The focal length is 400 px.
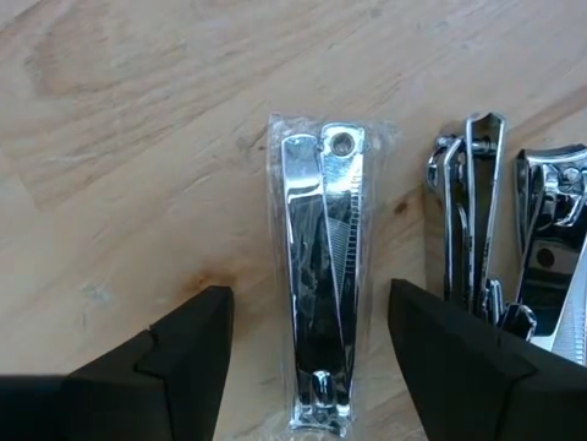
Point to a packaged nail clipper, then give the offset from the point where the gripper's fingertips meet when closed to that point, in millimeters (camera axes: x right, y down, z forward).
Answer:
[319, 276], offset (2, -7, -14)

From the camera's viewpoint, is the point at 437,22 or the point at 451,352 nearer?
the point at 451,352

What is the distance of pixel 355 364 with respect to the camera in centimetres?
10.8

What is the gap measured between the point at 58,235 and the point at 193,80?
0.175 ft

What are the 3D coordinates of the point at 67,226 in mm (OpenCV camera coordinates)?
(-59, 1, 99)

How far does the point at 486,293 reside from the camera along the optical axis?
97mm

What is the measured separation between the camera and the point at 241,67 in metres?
0.099

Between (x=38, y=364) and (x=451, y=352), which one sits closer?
(x=451, y=352)

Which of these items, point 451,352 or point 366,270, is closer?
point 451,352

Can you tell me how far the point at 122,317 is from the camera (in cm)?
10.2

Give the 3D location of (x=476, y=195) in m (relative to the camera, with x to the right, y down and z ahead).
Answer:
(0.043, -0.006, 0.095)

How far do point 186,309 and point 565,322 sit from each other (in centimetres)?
9.2

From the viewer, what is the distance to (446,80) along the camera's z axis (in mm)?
103

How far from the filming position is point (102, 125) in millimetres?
98

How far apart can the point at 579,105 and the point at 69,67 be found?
130 mm

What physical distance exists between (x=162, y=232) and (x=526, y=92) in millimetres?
100

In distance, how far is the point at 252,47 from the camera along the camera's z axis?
0.324 ft

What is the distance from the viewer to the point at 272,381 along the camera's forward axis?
0.349 ft
